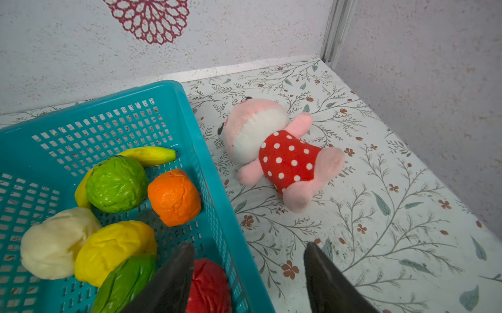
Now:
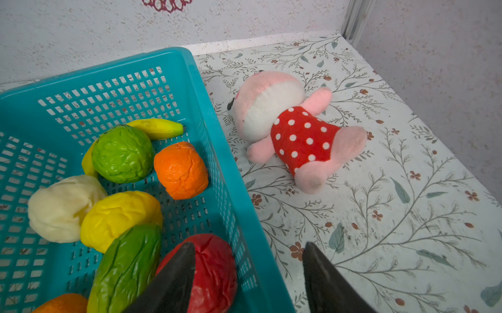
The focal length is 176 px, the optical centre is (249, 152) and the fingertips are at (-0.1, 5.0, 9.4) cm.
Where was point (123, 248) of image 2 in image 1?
[119, 281]
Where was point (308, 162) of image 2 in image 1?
[293, 182]
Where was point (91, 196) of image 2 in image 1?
[86, 229]
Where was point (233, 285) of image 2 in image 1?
[227, 309]
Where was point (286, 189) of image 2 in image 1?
[276, 208]
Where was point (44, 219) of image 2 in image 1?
[38, 256]
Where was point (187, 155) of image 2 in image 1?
[180, 183]
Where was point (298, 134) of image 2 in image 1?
[284, 157]
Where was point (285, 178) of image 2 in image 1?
[275, 197]
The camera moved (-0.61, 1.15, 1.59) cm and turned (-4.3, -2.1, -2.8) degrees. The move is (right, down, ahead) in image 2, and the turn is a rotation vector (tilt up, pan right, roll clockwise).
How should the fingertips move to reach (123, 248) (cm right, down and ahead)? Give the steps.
Match in image 1: (119, 281)
Lens distortion: small
With the camera's turn undone = (119, 281) rotated by (4.3, 2.1, 2.8) degrees = (129, 253)
Parallax in x = 129 - 123 = 6 px, too small to triangulate
Depth by eye ≈ 14.3 cm
Right of the camera ≈ -10.3 cm
Down from the camera ≈ 7.4 cm
From the fingertips = (right, down, depth) - fingertips = (-10.3, 7.4, 14.3) - (-0.1, 5.0, 9.4) = (-10.2, 2.4, 4.9) cm
Is that point where the fingertips would close? no
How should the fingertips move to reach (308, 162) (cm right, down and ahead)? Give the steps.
Match in image 1: (293, 182)
Lens distortion: small, but non-square pixels can throw off triangulation
Depth by eye ≈ 20.7 cm
Right of the camera = (x - centre x) × depth / focal length = (308 - 249) × 20.7 / 176 = 6.9 cm
Down from the camera = (y - centre y) × depth / focal length = (162 - 152) × 20.7 / 176 = 1.2 cm
From the fingertips = (right, down, depth) - fingertips = (6.9, 1.2, 20.7) - (-0.1, 5.0, 9.4) = (7.0, -3.8, 11.3) cm
Is that point where the fingertips would close? no
